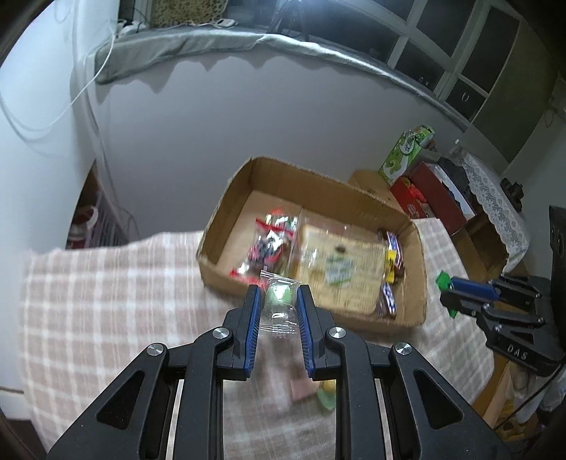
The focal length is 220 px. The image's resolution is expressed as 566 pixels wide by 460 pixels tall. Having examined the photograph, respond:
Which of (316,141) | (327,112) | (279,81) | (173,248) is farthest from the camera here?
(316,141)

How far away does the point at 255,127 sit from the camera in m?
0.582

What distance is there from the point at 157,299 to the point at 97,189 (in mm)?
597

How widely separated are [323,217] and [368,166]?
0.691 meters

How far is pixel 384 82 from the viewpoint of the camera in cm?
50.9

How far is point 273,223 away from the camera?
26.3 centimetres

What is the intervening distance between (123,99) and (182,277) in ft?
1.632

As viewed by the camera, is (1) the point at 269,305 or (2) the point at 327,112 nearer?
(1) the point at 269,305

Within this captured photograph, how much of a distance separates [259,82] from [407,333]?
0.618m

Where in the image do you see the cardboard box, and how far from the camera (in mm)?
(406, 226), 291 mm

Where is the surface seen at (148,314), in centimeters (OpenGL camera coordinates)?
(-14.0, -8.5, -19.2)

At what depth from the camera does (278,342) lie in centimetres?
21.3

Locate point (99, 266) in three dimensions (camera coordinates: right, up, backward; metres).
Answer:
(-0.221, -0.039, -0.198)

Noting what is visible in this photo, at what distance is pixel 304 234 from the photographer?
0.215 meters

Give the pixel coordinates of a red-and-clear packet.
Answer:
[268,243]

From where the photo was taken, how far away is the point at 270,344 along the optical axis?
0.210 meters

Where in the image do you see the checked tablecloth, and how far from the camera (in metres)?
(105, 301), 0.182 metres

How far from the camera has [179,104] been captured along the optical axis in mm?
444

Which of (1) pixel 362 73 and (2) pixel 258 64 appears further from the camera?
(1) pixel 362 73

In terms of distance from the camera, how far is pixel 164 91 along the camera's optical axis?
15.57 inches

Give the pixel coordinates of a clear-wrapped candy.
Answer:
(279,305)
